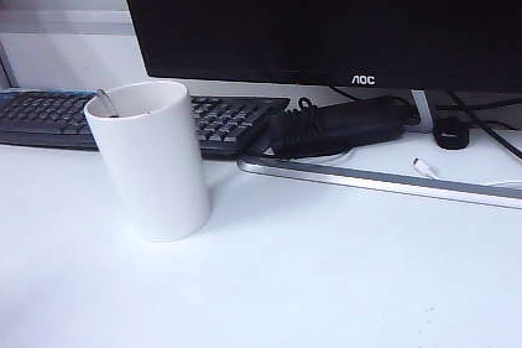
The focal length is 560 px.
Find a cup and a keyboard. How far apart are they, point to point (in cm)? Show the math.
Cup: pixel (149, 145), depth ≈ 45.0 cm
Keyboard: pixel (27, 118), depth ≈ 74.0 cm
Difference across the image ≈ 26.0 cm
Depth difference = 74.0 − 45.0 = 29.0 cm
Distance = √(difference across the image² + depth difference²) = √(26.0² + 29.0²) = 38.9 cm
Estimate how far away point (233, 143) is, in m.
0.60
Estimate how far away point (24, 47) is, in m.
0.97
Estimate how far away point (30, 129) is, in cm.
70.4
